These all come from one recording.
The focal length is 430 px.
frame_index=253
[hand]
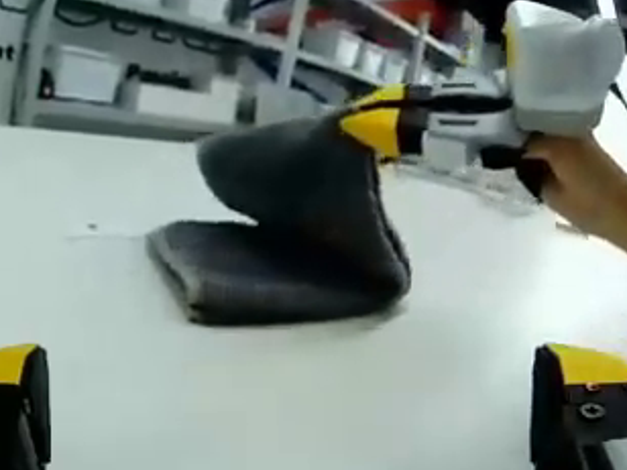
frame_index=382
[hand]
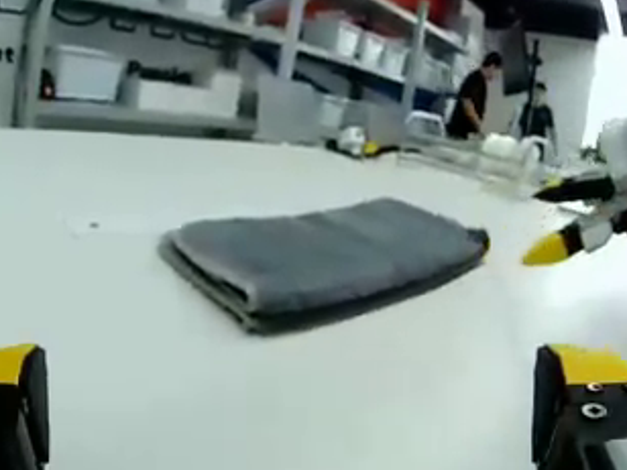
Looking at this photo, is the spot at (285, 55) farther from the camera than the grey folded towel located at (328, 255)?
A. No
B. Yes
B. Yes
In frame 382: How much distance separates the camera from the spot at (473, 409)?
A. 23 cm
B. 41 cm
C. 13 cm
A. 23 cm
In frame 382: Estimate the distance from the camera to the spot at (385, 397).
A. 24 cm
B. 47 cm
A. 24 cm
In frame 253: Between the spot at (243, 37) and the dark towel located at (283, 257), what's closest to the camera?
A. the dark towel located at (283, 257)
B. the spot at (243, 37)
A. the dark towel located at (283, 257)
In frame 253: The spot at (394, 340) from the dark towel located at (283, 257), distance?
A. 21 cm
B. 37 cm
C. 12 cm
C. 12 cm
